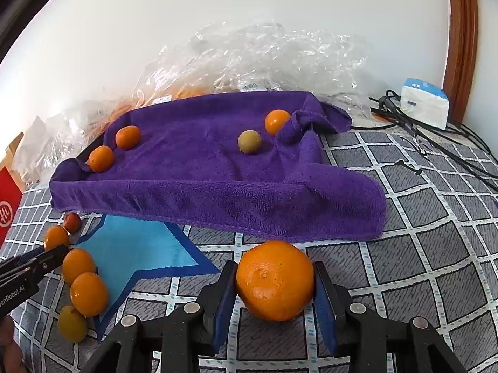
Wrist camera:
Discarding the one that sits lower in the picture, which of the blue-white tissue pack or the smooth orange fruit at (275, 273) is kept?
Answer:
the blue-white tissue pack
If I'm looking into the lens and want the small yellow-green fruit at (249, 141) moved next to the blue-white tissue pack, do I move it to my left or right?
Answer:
left
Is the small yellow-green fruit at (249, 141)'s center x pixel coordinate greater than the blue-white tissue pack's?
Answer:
no
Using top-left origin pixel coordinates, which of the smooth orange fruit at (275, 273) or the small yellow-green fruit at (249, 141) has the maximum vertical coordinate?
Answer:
the smooth orange fruit
